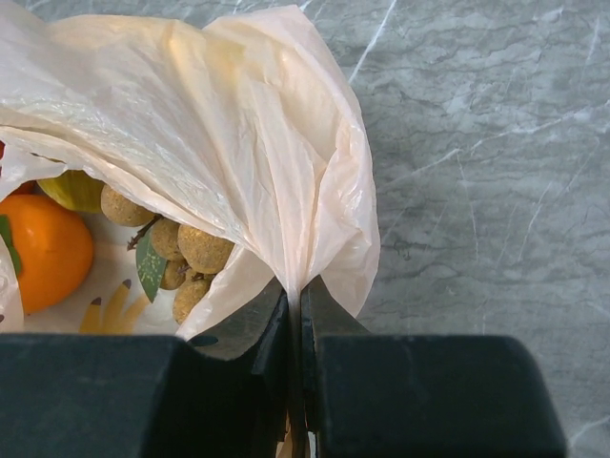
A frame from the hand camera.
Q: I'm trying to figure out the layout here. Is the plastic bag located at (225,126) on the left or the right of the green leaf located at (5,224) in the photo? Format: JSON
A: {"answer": "right"}
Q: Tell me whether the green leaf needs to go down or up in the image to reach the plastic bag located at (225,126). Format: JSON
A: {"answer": "up"}
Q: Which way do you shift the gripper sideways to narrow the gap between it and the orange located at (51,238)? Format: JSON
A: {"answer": "left"}
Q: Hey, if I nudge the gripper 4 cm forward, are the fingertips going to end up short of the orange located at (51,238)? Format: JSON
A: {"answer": true}
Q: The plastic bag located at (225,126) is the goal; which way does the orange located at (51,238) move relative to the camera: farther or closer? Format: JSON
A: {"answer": "closer"}
